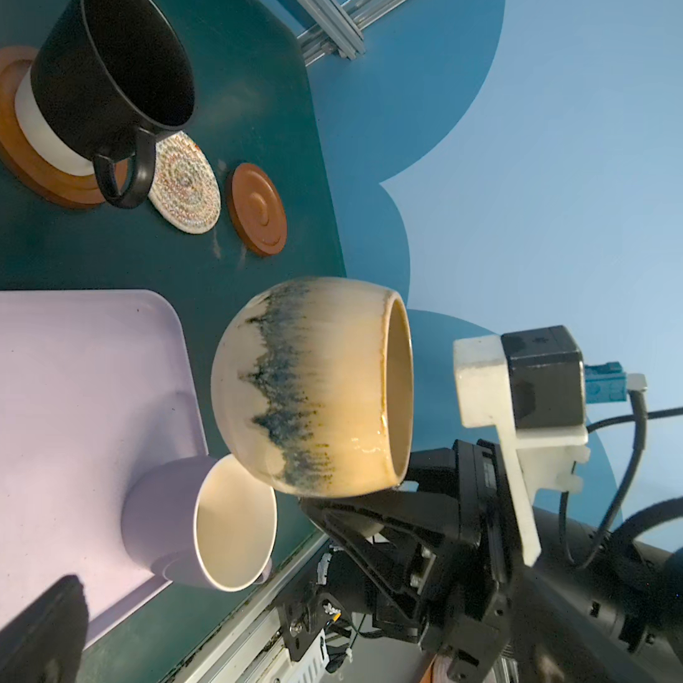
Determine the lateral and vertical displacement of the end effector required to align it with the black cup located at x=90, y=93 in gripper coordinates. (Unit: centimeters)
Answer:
12.1 centimeters to the left / 10.2 centimeters up
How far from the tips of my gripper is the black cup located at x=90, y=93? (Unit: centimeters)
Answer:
27.9 centimeters
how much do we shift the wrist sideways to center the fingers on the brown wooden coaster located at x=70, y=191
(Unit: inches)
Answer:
6.5 inches to the left
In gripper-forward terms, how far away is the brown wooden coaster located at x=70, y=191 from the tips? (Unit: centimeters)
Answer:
26.8 centimeters
